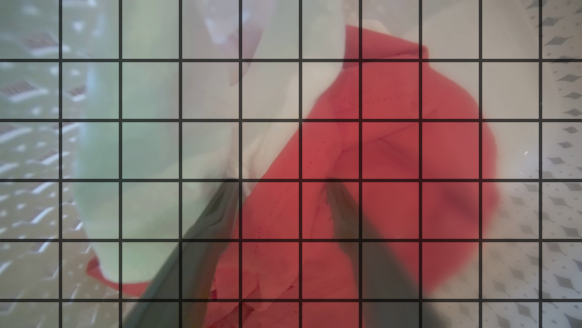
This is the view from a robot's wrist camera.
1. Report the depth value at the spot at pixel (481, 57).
13.2 cm.
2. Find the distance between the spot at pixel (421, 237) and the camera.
14.0 cm.
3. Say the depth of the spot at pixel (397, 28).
12.9 cm.
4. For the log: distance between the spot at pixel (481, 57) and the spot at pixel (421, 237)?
11.9 cm.
